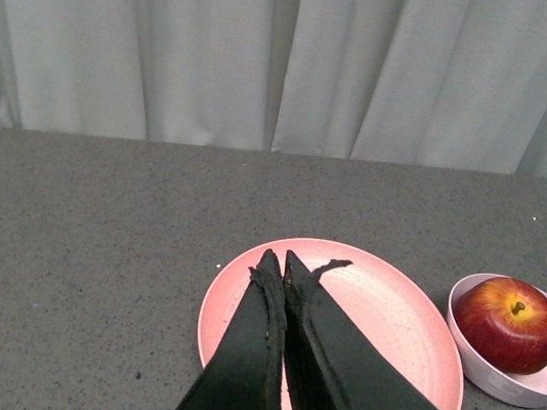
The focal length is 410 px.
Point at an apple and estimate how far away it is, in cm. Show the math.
Location: (505, 318)
Opposite edges: (480, 354), (541, 292)
Span in the image = sqrt((541 - 480)^2 + (354 - 292)^2) = 87 px
Real span ≈ 7.5 cm
Depth = focal length * real span / span in the image = 410 * 7.5 / 87 = 35.3 cm
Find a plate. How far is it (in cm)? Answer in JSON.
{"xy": [389, 308], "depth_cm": 40.7}
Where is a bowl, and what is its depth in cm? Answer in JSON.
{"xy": [539, 390], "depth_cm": 34.2}
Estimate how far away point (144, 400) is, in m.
0.330
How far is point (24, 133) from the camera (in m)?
0.650
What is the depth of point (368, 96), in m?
0.587
